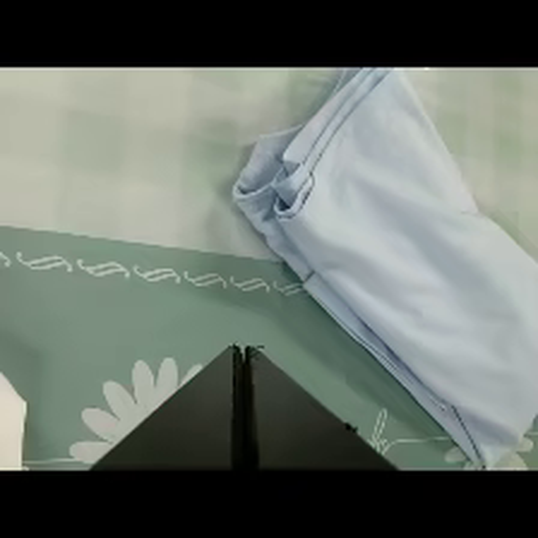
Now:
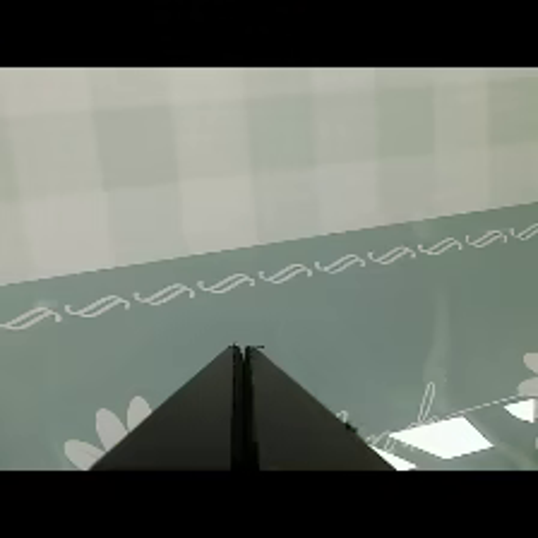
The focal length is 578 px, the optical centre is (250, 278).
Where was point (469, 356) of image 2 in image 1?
[413, 394]
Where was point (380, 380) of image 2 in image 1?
[349, 395]
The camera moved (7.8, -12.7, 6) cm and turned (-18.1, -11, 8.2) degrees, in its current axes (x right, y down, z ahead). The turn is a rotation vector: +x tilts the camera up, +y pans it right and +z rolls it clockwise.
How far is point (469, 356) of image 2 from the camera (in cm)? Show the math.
Same point in image 1: (413, 394)
Lens distortion: small
With the camera's turn undone = (413, 394) rotated by (18.1, 11, -8.2) degrees = (543, 177)
Disparity in y = 177 - 356 = -179 px
Pixels from centre = 177 - 278 = -101 px
Depth = (focal length × move down - pixels from centre × move ahead) / disparity = (578 × (-12.7) - (-101) × 6) / (-179) = (-7340.6 - (-606)) / (-179) = -6734.6 / (-179) = 37.6 cm
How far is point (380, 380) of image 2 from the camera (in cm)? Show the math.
Same point in image 1: (349, 395)
Lens distortion: small
With the camera's turn undone = (349, 395) rotated by (18.1, 11, -8.2) degrees = (471, 188)
Disparity in y = 188 - 380 = -192 px
Pixels from centre = 188 - 278 = -90 px
Depth = (focal length × move down - pixels from centre × move ahead) / disparity = (578 × (-12.7) - (-90) × 6) / (-192) = (-7340.6 - (-540)) / (-192) = -6800.6 / (-192) = 35.4 cm
